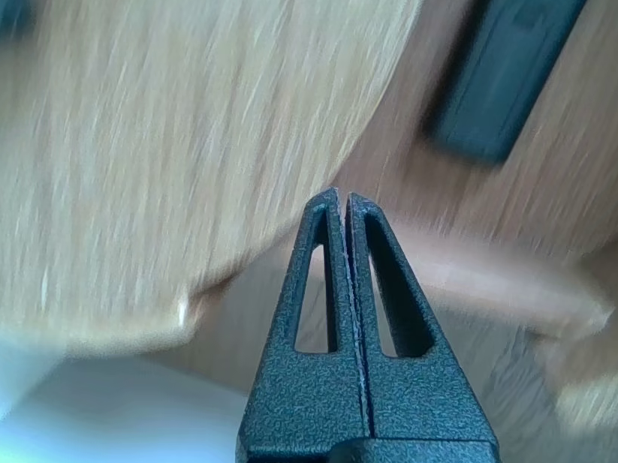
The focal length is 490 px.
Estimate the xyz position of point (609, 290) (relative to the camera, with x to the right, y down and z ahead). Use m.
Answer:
(0.154, 0.030, 0.250)

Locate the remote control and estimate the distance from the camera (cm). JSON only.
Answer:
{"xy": [507, 73], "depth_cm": 24.2}

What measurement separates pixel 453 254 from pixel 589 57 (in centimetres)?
12.3

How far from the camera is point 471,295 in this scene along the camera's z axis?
24.4cm

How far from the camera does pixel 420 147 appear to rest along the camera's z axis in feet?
0.925

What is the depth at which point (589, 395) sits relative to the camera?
208 millimetres

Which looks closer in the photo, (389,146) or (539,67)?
(539,67)

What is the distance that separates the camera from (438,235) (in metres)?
0.291

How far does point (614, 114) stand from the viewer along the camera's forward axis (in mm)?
259

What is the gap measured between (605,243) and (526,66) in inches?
4.63

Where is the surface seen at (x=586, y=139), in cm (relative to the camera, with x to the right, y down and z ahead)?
(15.2, -5.0, 26.6)

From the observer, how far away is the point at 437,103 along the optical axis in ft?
0.871

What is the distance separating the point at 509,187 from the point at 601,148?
0.051m

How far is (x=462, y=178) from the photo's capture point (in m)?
0.284

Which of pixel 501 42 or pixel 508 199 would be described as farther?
pixel 508 199

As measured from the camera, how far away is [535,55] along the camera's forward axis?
0.237m

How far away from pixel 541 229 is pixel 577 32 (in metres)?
0.109
